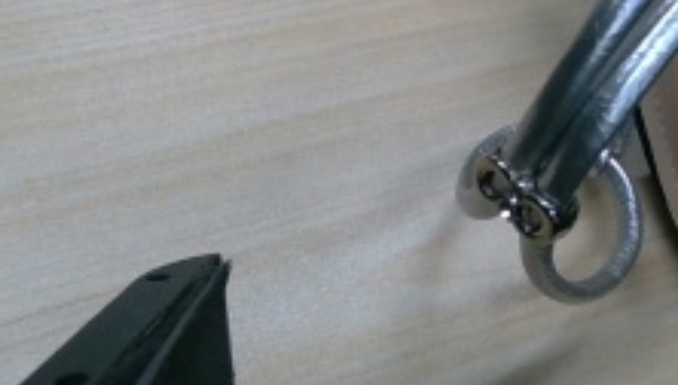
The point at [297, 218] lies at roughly 146 millimeters from the camera.
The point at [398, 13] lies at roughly 181 millimeters from the camera.
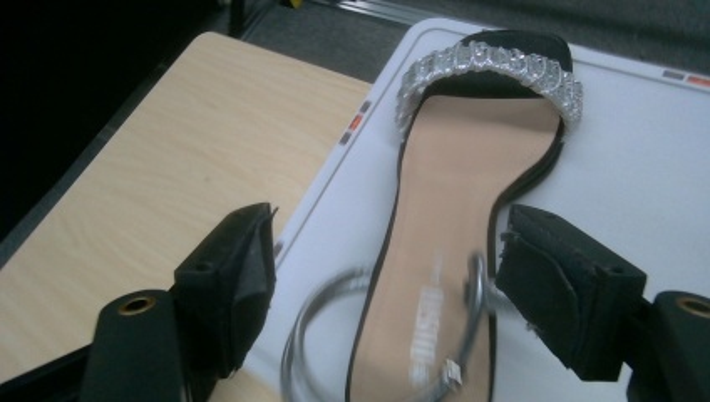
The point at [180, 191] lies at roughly 427 millimeters from the camera.
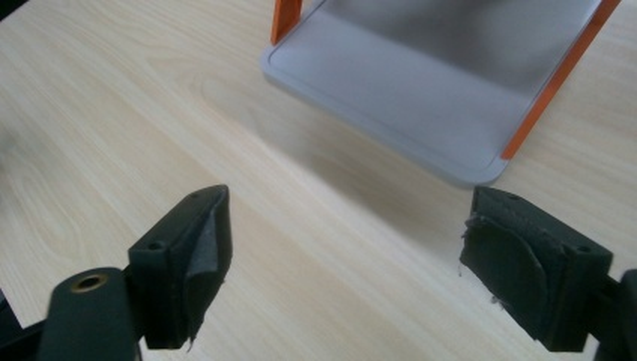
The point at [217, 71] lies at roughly 341 millimeters from the camera.
